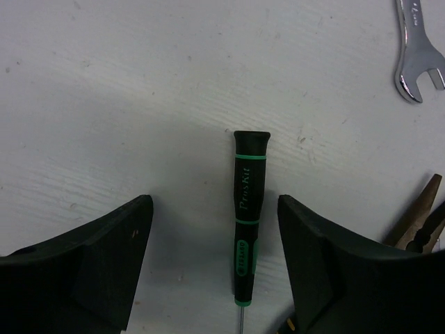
depth from camera for the open-end wrench located at (414, 49)
In inches, please. Just the number.
Answer:
6.2
how far away is the table located at (104, 84) from the camera in this shot
In inches, please. Just the number.
Answer:
5.7
How far is the spot at (142, 274) from where the picture was taken, in inches? Just the number.
Answer:
6.2
Let me know the depth of the spot at (238, 317). In inches, please. Just the number.
Answer:
6.5
How far apart are the open-end wrench located at (414, 49) and the spot at (244, 55) in real space, point to point, in inches? Just the number.
Answer:
4.0
